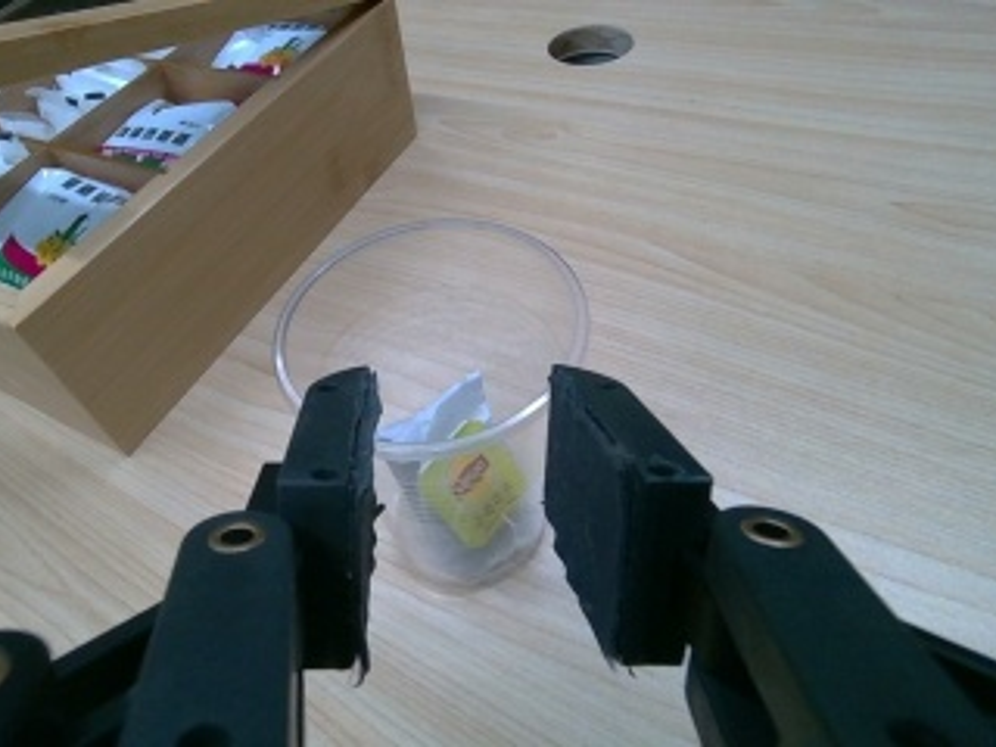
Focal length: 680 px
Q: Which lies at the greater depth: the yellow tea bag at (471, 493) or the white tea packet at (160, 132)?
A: white tea packet
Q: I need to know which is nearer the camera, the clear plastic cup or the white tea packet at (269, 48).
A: clear plastic cup
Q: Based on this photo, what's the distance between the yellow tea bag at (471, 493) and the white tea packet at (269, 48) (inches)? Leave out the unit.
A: 10.0
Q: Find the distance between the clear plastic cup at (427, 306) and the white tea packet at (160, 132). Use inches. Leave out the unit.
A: 6.6
